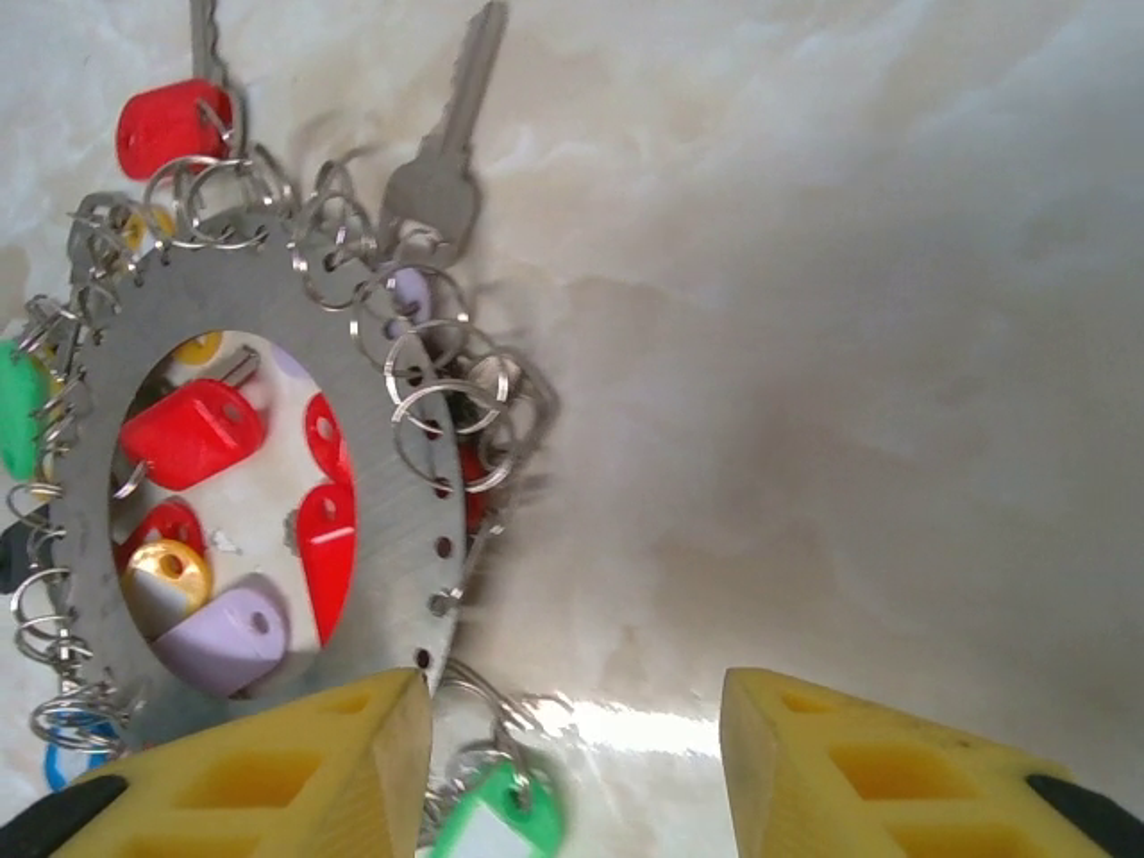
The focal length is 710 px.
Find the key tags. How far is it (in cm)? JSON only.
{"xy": [188, 435], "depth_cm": 16.9}
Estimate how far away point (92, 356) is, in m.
0.19
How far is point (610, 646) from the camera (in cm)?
13.0
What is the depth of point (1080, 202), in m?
0.09
